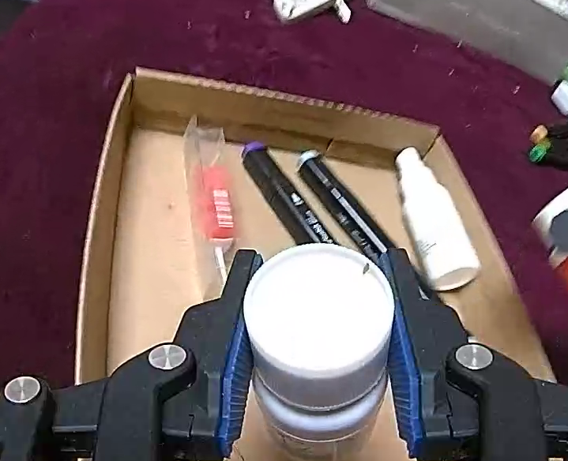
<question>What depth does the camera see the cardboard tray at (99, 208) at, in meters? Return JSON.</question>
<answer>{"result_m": 0.182}</answer>
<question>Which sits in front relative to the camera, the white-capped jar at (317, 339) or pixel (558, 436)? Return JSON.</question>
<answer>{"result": "pixel (558, 436)"}</answer>
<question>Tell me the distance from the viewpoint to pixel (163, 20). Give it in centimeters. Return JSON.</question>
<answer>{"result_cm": 32.5}</answer>
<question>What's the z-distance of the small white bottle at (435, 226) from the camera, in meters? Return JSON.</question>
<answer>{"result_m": 0.261}</answer>
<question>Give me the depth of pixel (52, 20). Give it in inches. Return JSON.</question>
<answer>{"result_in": 10.9}</answer>
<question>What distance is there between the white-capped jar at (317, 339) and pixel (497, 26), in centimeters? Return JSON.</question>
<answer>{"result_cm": 51.8}</answer>
